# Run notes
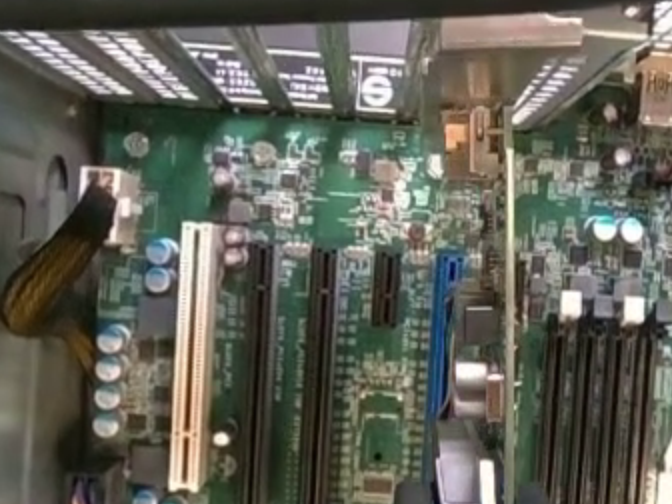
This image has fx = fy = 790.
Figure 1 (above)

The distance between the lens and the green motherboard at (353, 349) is 10.4 inches.
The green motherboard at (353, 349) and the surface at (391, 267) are 1.2 inches apart.
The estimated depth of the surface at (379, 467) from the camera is 10.3 inches.
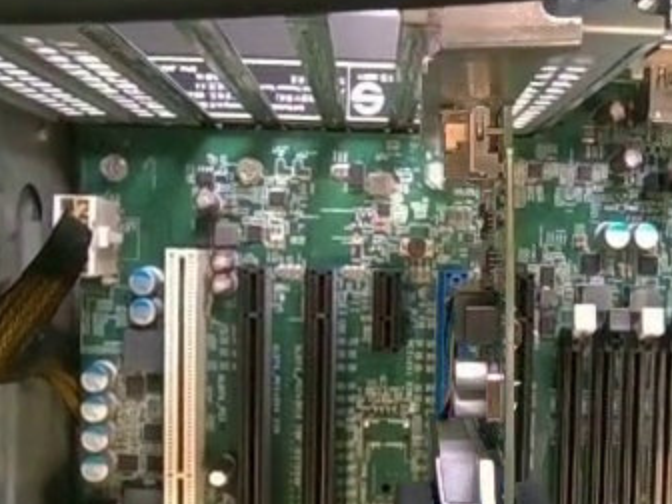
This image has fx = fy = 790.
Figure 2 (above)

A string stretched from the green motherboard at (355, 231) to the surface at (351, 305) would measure 0.9 inches.
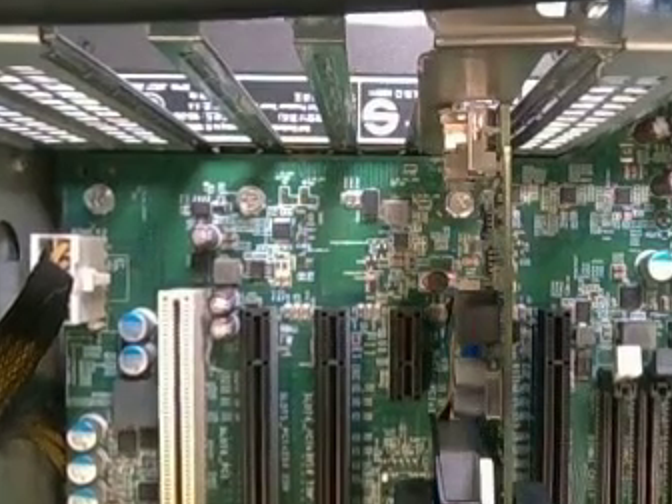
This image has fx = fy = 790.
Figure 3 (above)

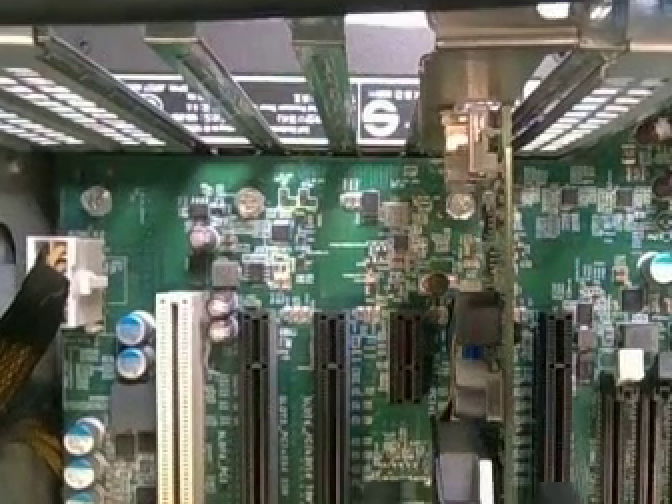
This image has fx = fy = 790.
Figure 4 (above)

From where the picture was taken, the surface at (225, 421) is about 8.7 inches away.
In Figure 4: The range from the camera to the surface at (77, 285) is 8.0 inches.
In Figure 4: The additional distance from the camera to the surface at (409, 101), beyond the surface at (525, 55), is 4.2 inches.
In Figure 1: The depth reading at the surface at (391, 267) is 10.1 inches.
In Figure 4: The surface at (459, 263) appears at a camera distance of 8.7 inches.
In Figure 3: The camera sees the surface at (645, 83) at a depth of 5.2 inches.
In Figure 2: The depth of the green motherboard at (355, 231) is 9.8 inches.
